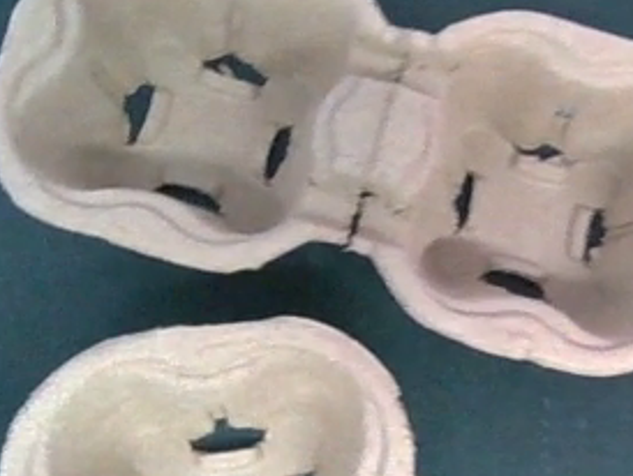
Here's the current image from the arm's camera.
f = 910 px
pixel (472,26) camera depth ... 11 inches
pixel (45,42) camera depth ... 11 inches
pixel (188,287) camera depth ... 12 inches
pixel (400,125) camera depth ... 10 inches
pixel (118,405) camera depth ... 10 inches
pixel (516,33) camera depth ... 11 inches
